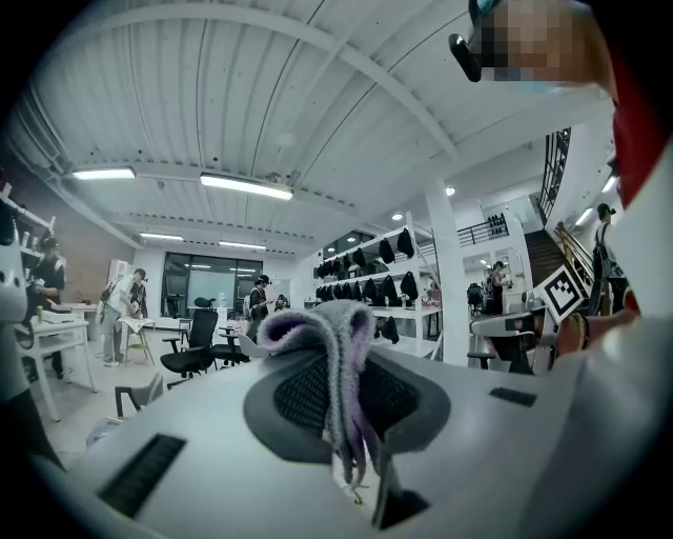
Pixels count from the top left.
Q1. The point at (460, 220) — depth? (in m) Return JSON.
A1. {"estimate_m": 5.82}

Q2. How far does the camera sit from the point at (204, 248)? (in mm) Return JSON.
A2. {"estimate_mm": 3899}

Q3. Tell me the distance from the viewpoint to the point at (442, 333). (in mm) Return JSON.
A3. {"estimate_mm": 1521}

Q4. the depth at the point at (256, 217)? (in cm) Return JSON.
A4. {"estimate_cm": 317}

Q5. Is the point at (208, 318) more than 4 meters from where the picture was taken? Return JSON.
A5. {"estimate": false}

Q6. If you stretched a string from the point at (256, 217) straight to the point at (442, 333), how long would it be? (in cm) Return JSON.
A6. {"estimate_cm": 388}

